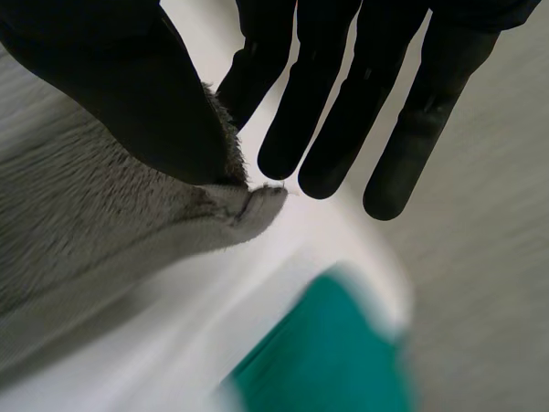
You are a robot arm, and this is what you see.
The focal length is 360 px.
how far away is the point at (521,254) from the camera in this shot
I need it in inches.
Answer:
about 21.7 in
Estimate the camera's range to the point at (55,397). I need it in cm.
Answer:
about 21.4 cm
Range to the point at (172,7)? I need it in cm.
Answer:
about 60.4 cm
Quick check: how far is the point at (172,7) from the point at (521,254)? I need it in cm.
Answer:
about 69.1 cm
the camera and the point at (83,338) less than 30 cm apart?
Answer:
yes
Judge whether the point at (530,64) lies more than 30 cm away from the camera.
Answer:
yes
